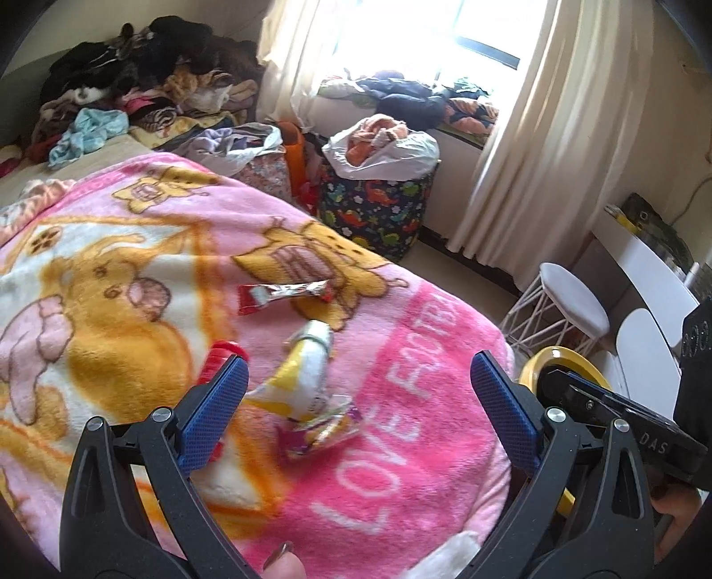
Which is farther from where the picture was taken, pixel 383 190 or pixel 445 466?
pixel 383 190

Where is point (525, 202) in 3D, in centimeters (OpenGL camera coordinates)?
(80.2, 38.3, -107.9)

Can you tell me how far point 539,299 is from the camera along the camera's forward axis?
2.585ft

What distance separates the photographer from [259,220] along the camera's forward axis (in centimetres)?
37.7

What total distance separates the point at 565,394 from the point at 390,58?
2160 millimetres

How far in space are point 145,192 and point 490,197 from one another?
1298 mm

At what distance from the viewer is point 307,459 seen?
17.2 cm

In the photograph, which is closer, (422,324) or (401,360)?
(401,360)

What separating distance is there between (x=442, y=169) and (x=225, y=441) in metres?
1.43

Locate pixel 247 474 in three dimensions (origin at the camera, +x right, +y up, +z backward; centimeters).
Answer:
(-7.6, -13.3, -14.6)

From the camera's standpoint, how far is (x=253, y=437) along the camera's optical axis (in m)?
0.17

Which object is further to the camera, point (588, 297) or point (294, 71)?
point (294, 71)

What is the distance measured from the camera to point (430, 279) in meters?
1.31

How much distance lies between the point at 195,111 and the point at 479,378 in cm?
170.0

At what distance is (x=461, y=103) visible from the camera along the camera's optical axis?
1.13 m

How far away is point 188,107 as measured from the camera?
106.2 centimetres

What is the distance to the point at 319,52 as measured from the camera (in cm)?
114.2
